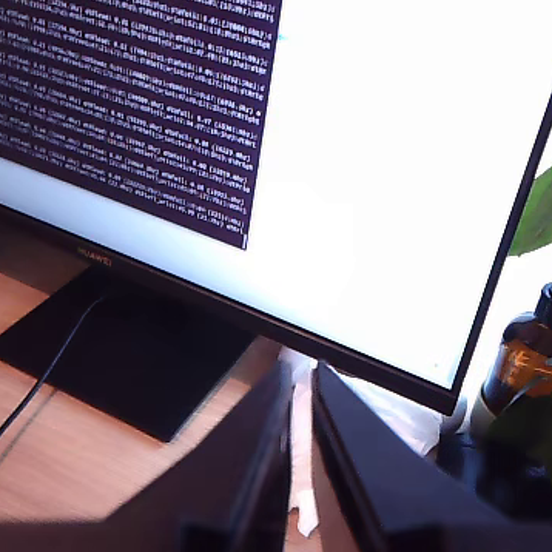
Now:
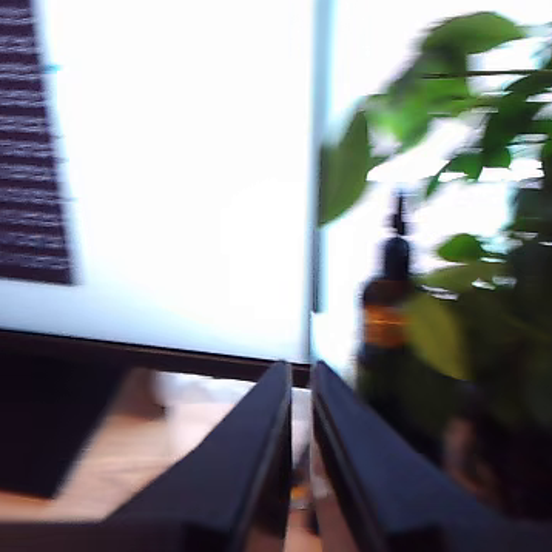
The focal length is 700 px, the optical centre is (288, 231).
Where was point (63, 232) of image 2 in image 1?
[246, 196]
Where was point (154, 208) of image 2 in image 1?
[339, 196]
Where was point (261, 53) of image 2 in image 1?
[499, 68]
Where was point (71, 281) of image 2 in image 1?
[237, 244]
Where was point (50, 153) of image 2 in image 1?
[254, 119]
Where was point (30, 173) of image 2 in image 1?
[229, 133]
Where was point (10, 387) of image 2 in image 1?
[142, 323]
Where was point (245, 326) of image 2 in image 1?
[396, 333]
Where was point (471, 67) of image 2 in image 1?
out of view
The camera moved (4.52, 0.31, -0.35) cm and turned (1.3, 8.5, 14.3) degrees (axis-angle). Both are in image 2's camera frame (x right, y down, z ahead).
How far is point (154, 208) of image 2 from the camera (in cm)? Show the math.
Same point in image 1: (339, 196)
Lens distortion: small
With the camera's turn undone = (339, 196) rotated by (-1.3, -8.5, -14.3) degrees = (228, 213)
Parallax in x = 228 − 154 = 74 px
Pixels from centre = 228 − 288 = -60 px
Depth = (focal length × move right − pixels from centre × move ahead) ÷ parallax = (700 × 4.52 − (-60) × (-0.35)) ÷ 74 = (3164 − 21) ÷ 74 = 3143 ÷ 74 = 42.5 cm
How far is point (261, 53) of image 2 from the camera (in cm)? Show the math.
Same point in image 1: (499, 68)
Lens distortion: small
With the camera's turn undone = (499, 68) rotated by (-1.3, -8.5, -14.3) degrees = (347, 56)
Parallax in x = 347 − 261 = 86 px
Pixels from centre = 347 − 288 = 59 px
Depth = (focal length × move right − pixels from centre × move ahead) ÷ parallax = (700 × 4.52 − 59 × (-0.35)) ÷ 86 = (3164 − (-20.65)) ÷ 86 = 3184.65 ÷ 86 = 37.0 cm
